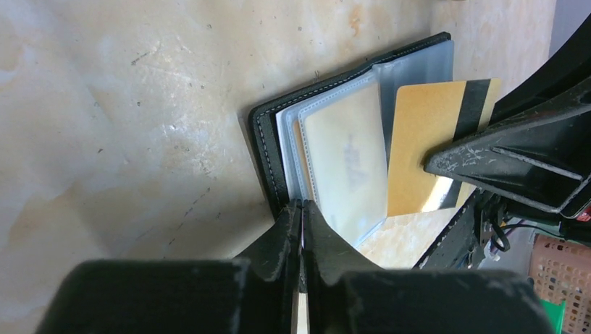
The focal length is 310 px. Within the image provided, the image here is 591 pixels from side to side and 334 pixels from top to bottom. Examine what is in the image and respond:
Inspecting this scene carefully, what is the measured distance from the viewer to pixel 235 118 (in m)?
0.123

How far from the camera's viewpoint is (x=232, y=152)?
0.411 feet

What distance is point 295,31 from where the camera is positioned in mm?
136

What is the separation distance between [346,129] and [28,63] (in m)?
0.118

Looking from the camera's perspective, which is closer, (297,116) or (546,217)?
(297,116)

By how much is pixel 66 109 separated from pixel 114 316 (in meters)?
0.078

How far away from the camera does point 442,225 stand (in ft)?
1.000

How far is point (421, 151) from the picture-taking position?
0.568 feet

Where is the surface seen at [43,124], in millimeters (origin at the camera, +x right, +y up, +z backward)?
(-67, 11, -83)

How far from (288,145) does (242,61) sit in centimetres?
3.8

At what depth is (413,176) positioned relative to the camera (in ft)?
0.597

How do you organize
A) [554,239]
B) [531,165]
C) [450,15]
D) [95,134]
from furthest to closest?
[554,239] > [450,15] > [531,165] > [95,134]

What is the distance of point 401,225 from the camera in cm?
24.2

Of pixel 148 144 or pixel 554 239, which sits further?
pixel 554 239

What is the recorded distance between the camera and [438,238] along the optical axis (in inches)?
12.15

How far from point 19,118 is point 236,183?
0.231ft

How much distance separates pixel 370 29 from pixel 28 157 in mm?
161

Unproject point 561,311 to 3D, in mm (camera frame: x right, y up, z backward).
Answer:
(530, -288, -607)

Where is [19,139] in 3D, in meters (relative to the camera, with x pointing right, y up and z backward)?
(-0.071, 0.007, -0.081)

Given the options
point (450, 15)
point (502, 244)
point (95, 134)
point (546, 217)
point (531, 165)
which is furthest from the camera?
point (502, 244)

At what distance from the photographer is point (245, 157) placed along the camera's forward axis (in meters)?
0.130

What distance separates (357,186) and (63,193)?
12.6 cm

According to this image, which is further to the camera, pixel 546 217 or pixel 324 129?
pixel 546 217
